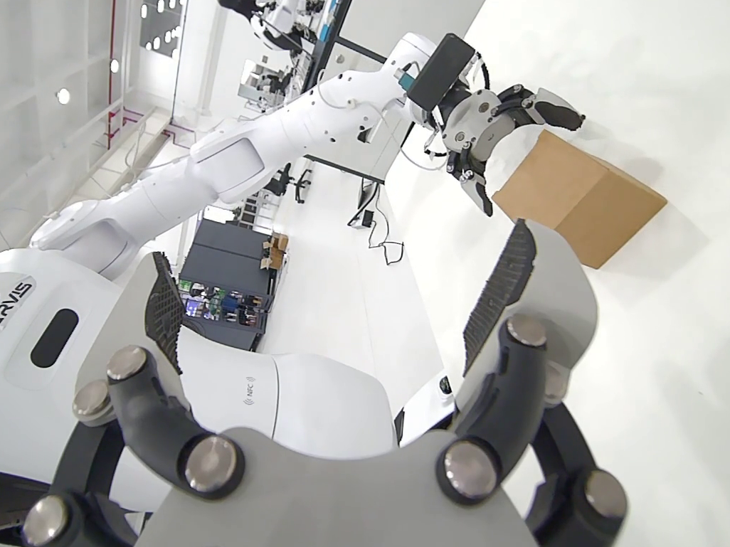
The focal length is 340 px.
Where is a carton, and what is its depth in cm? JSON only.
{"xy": [583, 200], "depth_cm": 26.2}
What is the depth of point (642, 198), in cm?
26.4
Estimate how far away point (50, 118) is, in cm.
456.9
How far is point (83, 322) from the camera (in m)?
0.37
